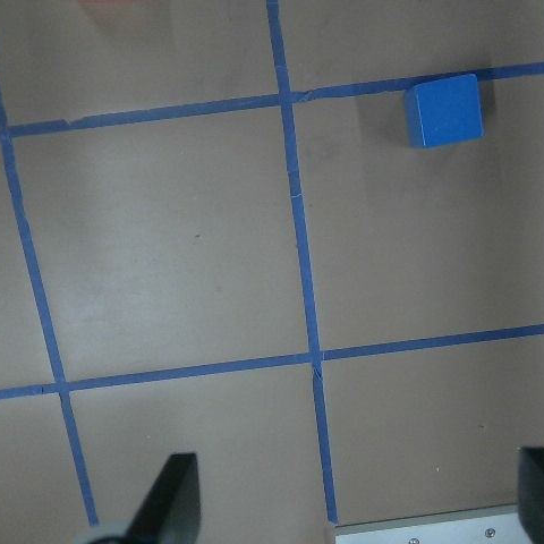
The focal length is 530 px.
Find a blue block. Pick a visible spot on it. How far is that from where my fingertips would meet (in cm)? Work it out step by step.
Where the fingertips would meet: pixel (355, 461), depth ≈ 16.0 cm
Blue block: pixel (443, 107), depth ≈ 41.4 cm
Forward = object depth − fingertip depth = 41.4 − 16.0 = 25.4 cm
Right of the fingertips ≈ 8.8 cm
Down from the fingertips ≈ -18.7 cm
Distance = √(forward² + right² + down²) = √(25.4² + 8.8² + (-18.7)²) = 32.7 cm
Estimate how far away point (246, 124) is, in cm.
46.0
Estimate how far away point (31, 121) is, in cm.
45.3
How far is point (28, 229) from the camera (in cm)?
47.4
